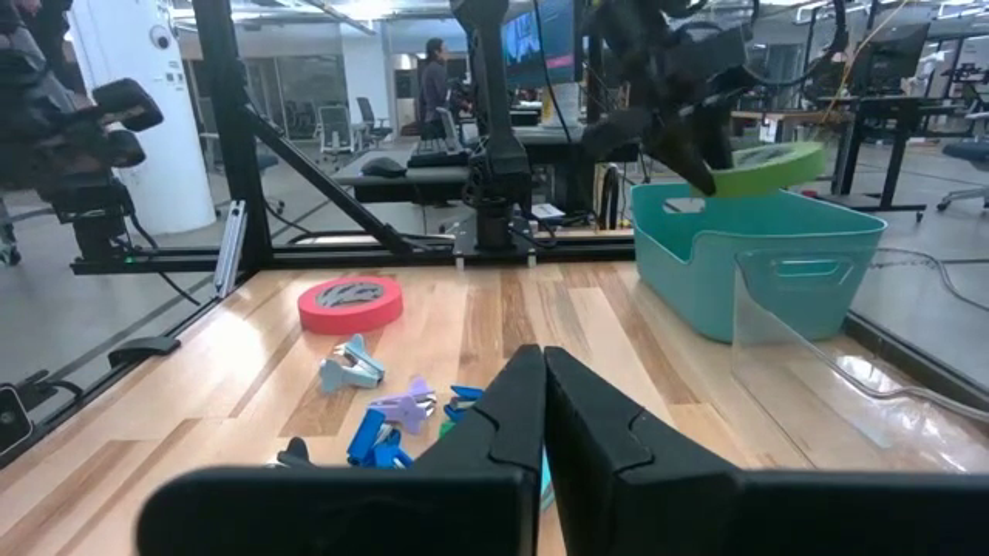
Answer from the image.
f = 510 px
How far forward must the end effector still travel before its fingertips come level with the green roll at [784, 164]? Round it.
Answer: 14 in
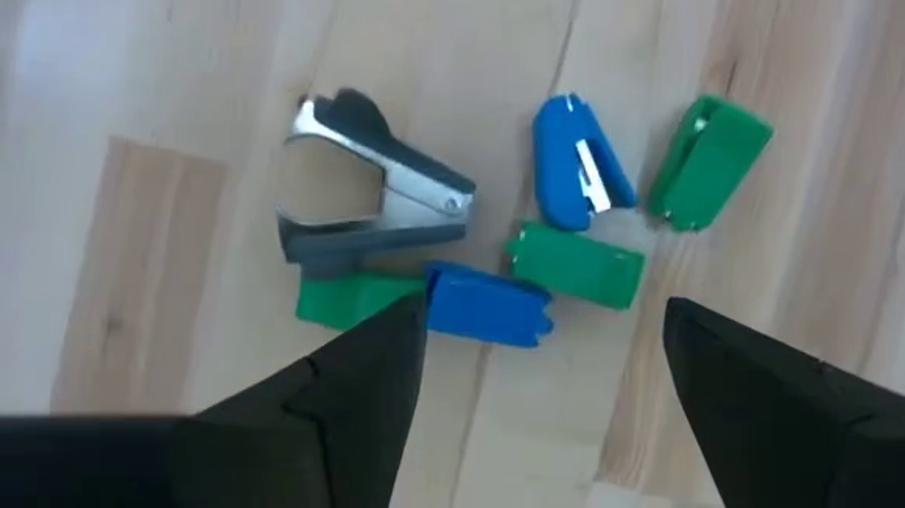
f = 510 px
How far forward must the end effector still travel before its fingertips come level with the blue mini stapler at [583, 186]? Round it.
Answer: 2 in
